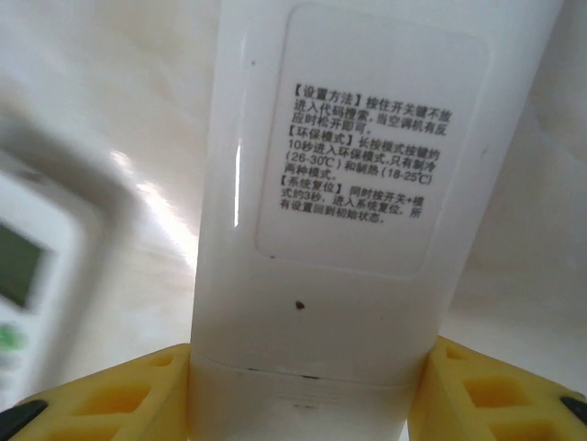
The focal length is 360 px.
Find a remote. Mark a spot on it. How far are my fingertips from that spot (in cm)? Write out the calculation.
Where the fingertips would meet: pixel (296, 360), depth ≈ 9.3 cm
Remote: pixel (322, 230), depth ≈ 6.4 cm
Ahead = object depth - fingertip depth = 6.4 - 9.3 = -2.9 cm
Right of the fingertips ≈ 0.4 cm
Down from the fingertips ≈ -3.4 cm
Straight-line distance = sqrt(ahead^2 + right^2 + down^2) = sqrt((-2.9)^2 + 0.4^2 + (-3.4)^2) = 4.5 cm
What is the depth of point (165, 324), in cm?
12.6
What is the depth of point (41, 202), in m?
0.104
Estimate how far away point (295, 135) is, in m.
0.059
